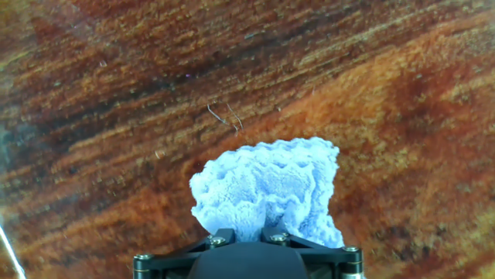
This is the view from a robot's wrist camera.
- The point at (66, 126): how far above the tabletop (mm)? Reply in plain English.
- Its height is 0 mm.
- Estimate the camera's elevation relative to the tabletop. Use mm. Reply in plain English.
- It's 282 mm up.
